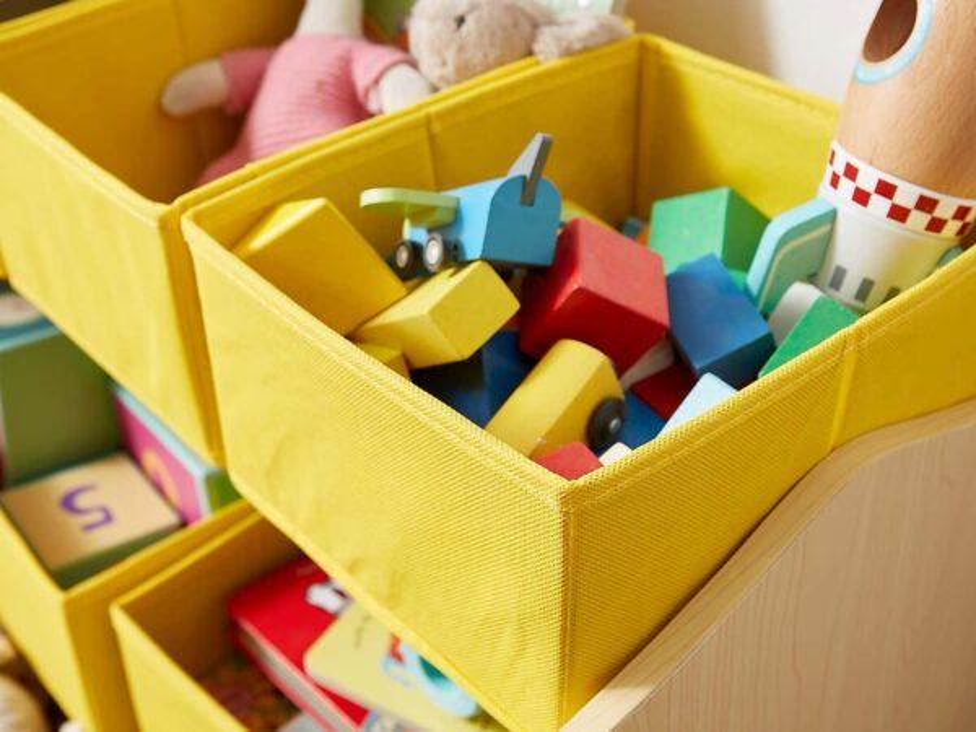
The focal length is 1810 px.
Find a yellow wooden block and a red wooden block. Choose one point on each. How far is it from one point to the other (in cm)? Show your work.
Yellow wooden block: at (321, 264), depth ≈ 69.9 cm
Red wooden block: at (597, 296), depth ≈ 69.9 cm
Gap in the image plane ≈ 10.8 cm
Depth gap = 69.9 − 69.9 = 0.0 cm
Straight-line distance = √(gap in the image plane² + depth gap²) = √(10.8² + 0.0²) = 10.8 cm
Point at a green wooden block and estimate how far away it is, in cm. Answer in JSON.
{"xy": [706, 230], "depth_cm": 78.2}
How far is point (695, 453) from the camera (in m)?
0.593
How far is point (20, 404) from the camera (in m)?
0.949
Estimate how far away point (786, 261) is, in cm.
72.7
